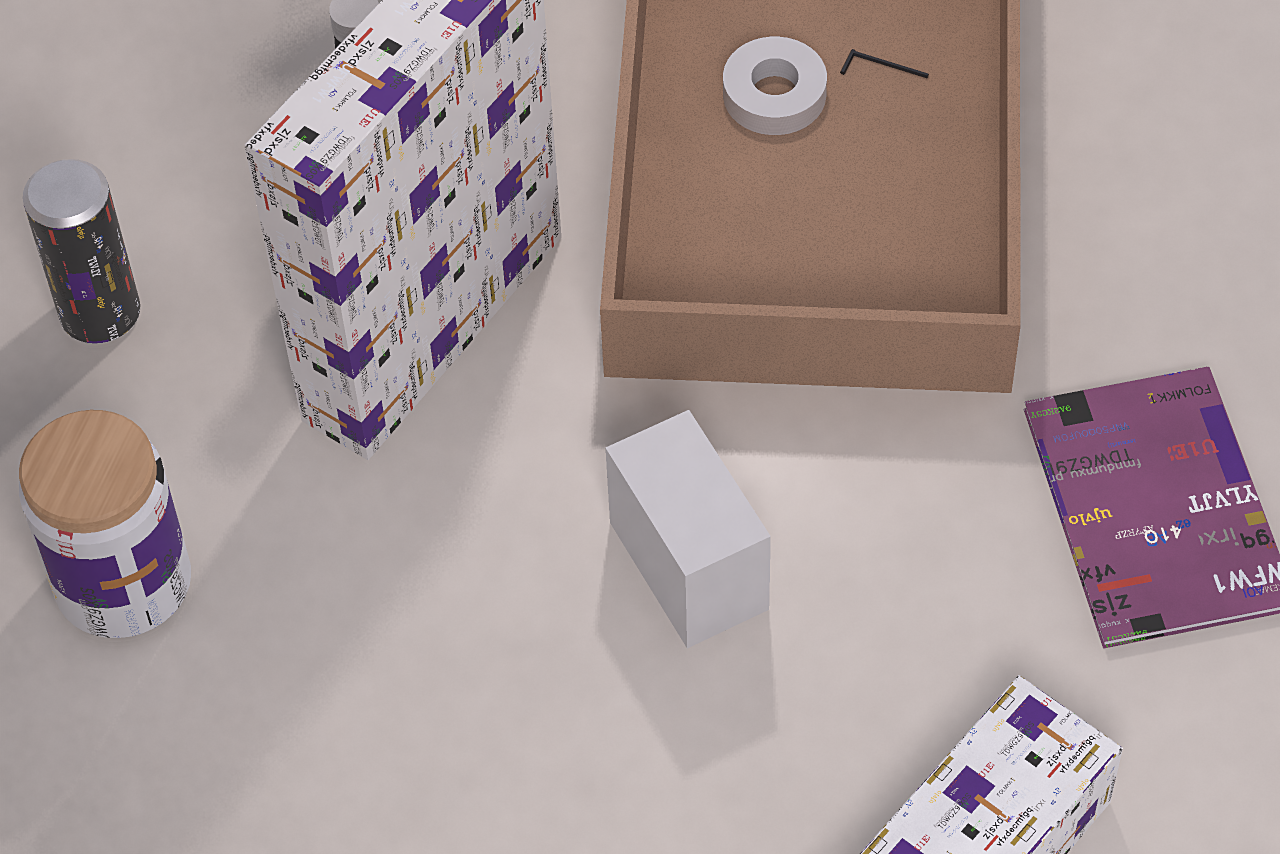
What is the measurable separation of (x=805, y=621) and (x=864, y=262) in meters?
0.271

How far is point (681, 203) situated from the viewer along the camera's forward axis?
208.5 cm

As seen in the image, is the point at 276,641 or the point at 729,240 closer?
the point at 276,641

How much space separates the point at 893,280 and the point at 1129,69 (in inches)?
9.60

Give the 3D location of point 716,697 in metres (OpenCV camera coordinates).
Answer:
(0.046, 0.162, 1.886)

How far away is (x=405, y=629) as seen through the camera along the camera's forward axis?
1.917m

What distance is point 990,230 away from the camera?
2.067m

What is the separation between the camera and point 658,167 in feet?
6.897

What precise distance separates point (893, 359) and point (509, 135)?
28.0 centimetres

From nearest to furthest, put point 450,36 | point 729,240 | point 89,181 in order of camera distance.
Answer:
point 450,36, point 89,181, point 729,240

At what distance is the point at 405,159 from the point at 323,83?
6.9 cm

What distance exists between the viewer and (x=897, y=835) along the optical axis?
69.09 inches

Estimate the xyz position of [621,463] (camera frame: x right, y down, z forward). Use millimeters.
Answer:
(-11, 22, 1876)

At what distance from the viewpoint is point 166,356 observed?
79.98 inches

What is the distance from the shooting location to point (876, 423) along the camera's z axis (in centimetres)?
199.0

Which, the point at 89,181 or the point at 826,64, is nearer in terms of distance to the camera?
the point at 89,181

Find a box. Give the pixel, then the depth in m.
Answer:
[405, 202], 1.849 m

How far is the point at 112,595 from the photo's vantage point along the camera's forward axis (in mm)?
1869
